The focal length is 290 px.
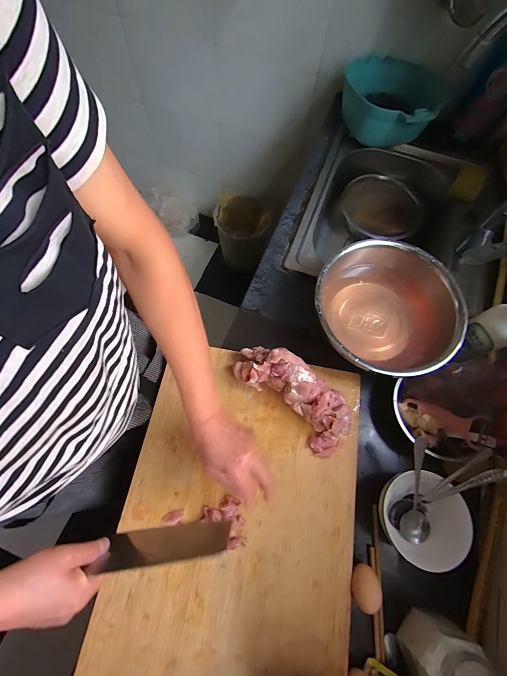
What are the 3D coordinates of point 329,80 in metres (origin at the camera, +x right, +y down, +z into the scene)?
(0.210, -0.713, 0.804)

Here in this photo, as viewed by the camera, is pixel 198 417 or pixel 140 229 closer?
pixel 140 229

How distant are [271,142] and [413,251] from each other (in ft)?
2.80

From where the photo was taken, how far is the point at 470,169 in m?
0.74

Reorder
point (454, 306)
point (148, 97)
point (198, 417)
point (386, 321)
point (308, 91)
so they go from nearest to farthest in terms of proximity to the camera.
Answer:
point (198, 417), point (454, 306), point (386, 321), point (308, 91), point (148, 97)

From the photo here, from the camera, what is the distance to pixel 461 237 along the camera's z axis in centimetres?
68.1

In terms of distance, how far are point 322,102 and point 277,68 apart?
0.585 ft

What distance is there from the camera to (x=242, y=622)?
1.294 ft

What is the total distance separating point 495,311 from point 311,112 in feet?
2.78

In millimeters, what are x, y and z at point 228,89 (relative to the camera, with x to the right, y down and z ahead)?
(-87, -862, 1007)

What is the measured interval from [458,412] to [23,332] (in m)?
0.59

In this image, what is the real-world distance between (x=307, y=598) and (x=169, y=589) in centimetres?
19.5

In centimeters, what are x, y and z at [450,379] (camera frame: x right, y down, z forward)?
(31.4, 6.7, 46.4)

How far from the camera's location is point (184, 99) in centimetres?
109.6

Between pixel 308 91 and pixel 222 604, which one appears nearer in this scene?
pixel 222 604

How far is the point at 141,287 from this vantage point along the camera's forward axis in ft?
1.04

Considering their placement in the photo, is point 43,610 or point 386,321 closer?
point 43,610

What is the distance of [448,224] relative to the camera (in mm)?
732

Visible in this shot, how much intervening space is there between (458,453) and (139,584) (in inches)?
20.23

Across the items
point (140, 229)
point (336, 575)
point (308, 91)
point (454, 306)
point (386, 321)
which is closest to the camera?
point (140, 229)

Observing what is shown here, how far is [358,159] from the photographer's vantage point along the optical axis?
0.81 metres

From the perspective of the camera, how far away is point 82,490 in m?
0.46

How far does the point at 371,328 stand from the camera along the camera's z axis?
55.7 centimetres
